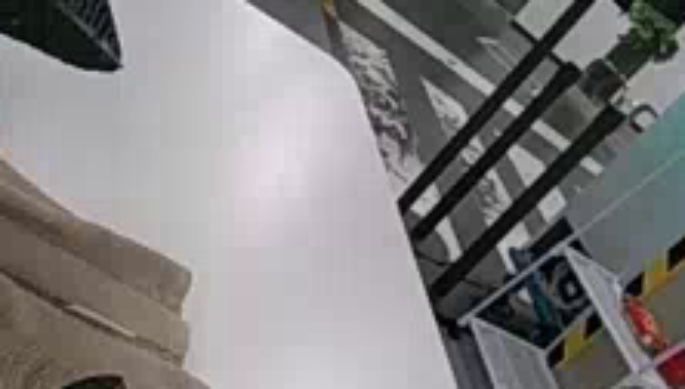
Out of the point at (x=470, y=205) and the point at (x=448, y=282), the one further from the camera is the point at (x=470, y=205).
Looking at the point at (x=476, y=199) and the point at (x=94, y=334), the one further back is the point at (x=476, y=199).
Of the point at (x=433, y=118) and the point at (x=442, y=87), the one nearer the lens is the point at (x=433, y=118).
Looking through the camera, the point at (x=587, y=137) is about 211 centimeters away.
